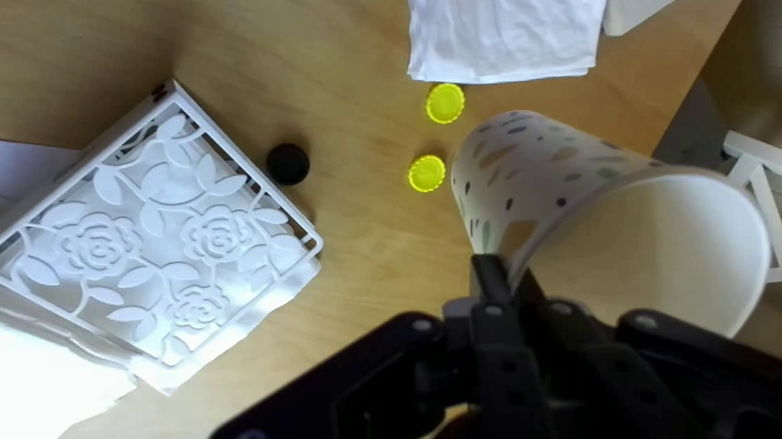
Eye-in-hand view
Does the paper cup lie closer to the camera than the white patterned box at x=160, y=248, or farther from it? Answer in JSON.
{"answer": "closer"}
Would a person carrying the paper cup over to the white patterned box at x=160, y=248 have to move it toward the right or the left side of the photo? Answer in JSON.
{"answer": "left"}
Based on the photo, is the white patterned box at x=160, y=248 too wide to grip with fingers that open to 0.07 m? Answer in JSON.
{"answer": true}
